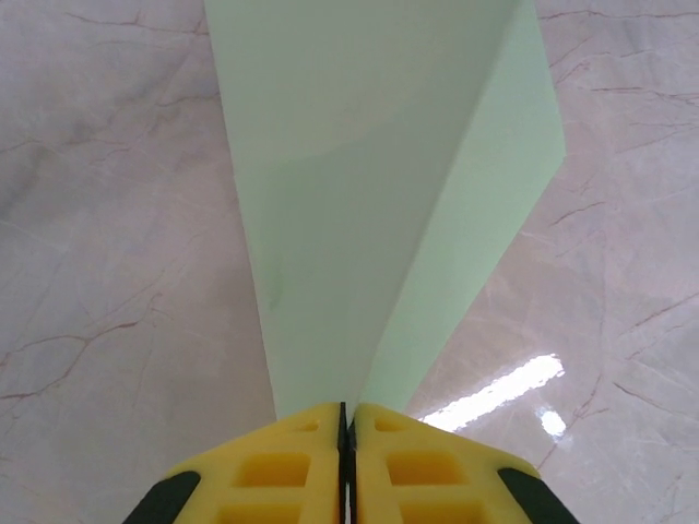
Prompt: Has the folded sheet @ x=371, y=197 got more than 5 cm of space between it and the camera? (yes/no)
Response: yes

